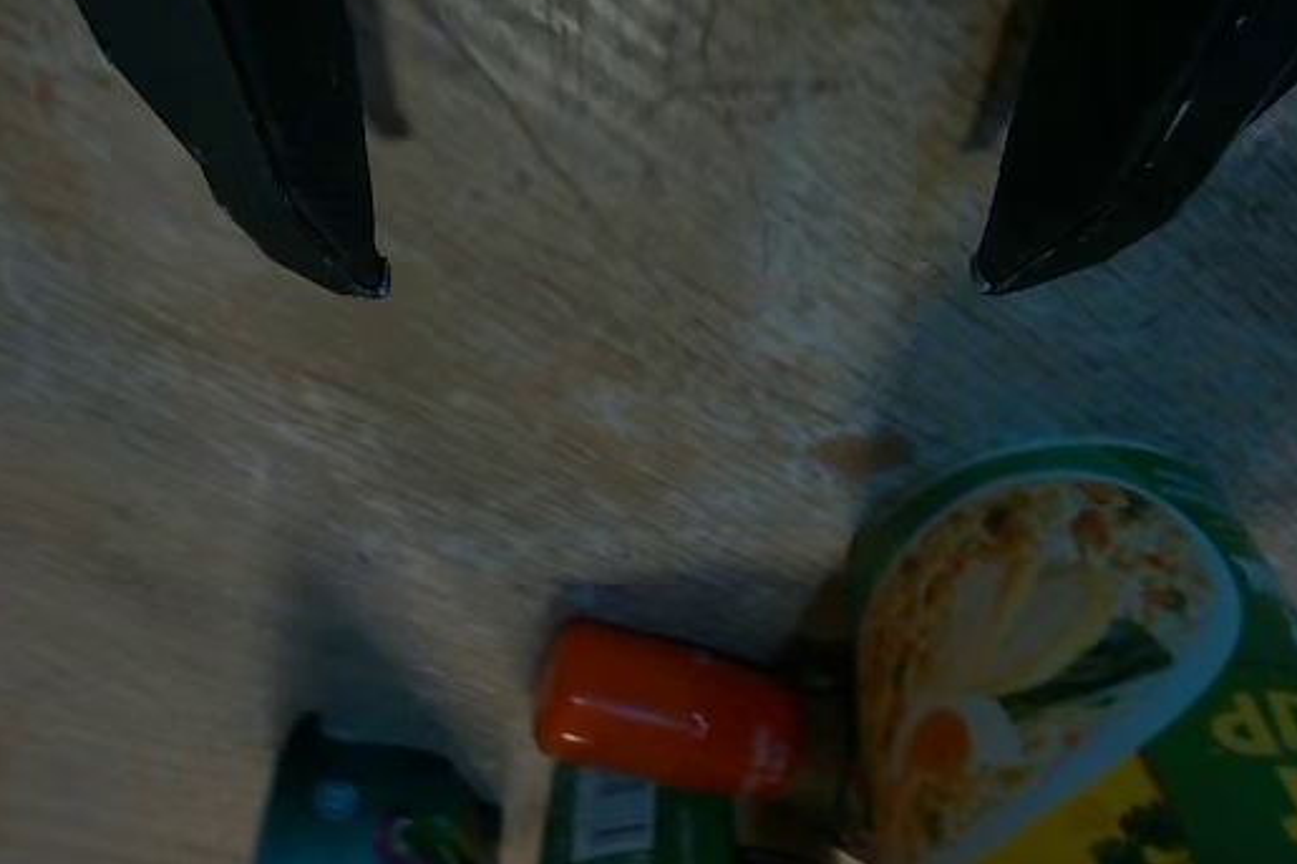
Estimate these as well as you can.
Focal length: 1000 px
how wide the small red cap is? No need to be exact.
3 cm
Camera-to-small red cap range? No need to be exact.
20 cm
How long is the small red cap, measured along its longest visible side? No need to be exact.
6 cm
